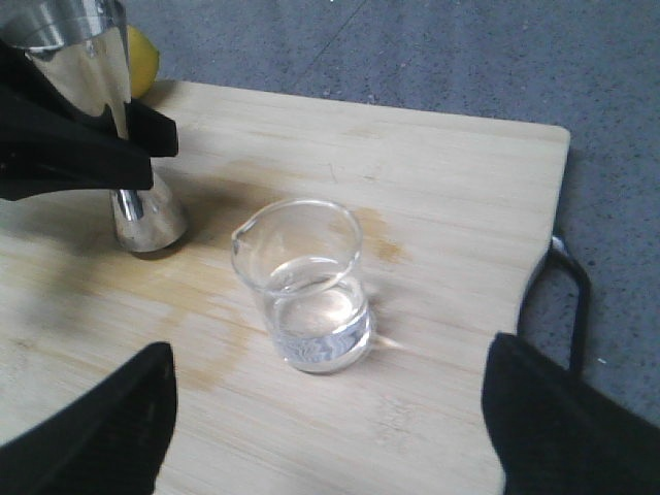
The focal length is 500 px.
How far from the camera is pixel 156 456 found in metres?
0.100

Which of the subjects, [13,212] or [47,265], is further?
[13,212]

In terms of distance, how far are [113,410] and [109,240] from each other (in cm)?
22.7

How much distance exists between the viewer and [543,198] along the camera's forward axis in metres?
0.266

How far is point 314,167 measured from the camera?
1.017ft

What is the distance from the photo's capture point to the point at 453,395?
0.654 ft

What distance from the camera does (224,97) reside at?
0.382 m

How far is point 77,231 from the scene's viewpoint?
29.9 cm

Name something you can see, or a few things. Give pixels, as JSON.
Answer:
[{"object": "beaker", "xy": [305, 285]}]

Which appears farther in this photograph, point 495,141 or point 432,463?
point 495,141

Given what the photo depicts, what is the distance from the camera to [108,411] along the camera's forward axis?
0.083m

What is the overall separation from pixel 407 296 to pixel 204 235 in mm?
120

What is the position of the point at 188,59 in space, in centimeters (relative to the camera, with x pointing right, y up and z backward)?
(-13.6, 16.5, -47.4)

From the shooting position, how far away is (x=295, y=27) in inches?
19.25

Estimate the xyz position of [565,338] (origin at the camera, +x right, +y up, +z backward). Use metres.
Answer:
(0.104, -0.046, -0.228)

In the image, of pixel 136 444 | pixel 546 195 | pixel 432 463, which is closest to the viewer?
pixel 136 444

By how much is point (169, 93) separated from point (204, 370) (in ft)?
0.836

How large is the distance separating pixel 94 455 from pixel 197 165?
0.884 feet
